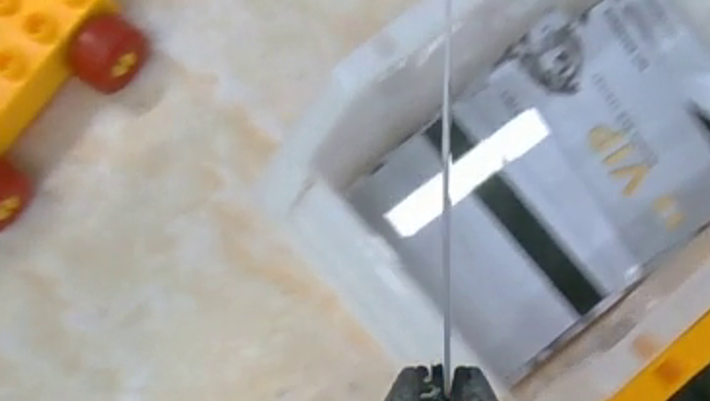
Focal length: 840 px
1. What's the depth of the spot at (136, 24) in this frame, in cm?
32.8 cm
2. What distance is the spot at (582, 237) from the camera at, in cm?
28.6 cm
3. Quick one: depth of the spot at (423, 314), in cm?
26.0 cm
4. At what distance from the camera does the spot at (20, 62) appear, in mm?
295 mm
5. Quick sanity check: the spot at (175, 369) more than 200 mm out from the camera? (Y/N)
Y
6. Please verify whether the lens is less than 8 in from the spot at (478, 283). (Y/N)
N
